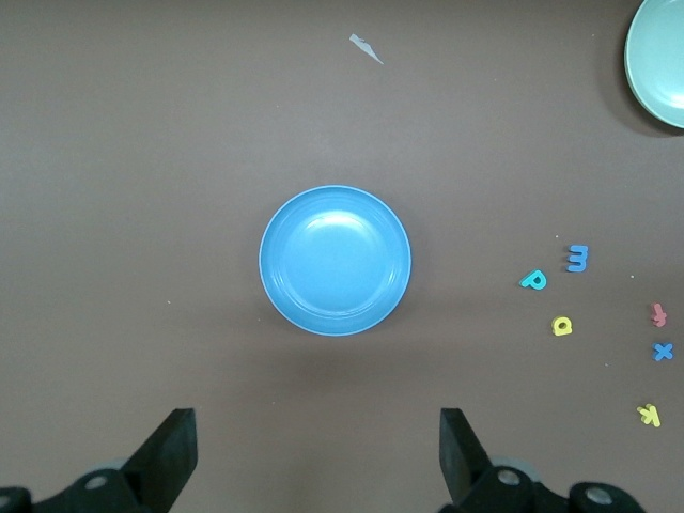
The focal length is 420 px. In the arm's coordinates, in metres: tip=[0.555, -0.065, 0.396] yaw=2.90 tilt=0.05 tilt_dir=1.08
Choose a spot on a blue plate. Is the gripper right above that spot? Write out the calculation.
Blue plate: pixel (336, 250)
Where the gripper would land: (341, 267)
Error right in the picture ≈ -0.007 m
Error up in the picture ≈ 0.023 m
Picture right, in the arm's axes = (cos(yaw), sin(yaw)) = (cos(2.90), sin(2.90)) = (-0.971, 0.239)
Picture up, in the arm's axes = (-sin(yaw), cos(yaw)) = (-0.239, -0.971)
Move = error right * picture right + error up * picture up = -0.007 * (-0.971, 0.239) + 0.023 * (-0.239, -0.971) = (0.001, -0.024) m
New position = tip + move = (0.555, -0.065) + (0.001, -0.024) = (0.556, -0.089) m
Length of the move = sqrt(0.001^2 + (-0.024)^2) = 0.024 m
Lined up (within 0.02 m)? 0.024 >= 0.02, so no
